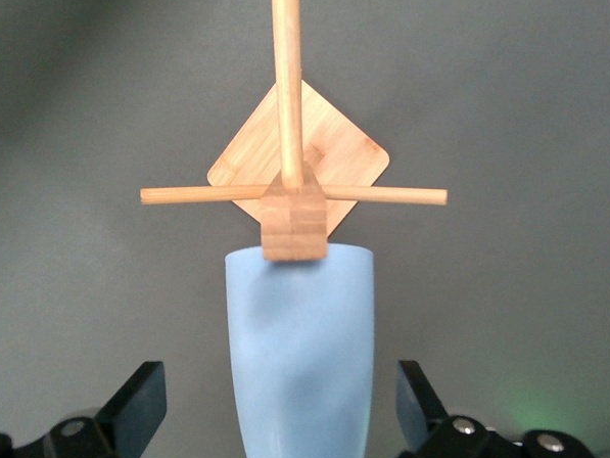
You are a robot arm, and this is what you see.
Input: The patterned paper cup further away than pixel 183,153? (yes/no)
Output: not in the image
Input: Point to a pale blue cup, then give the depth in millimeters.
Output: 298,358, 169 millimeters
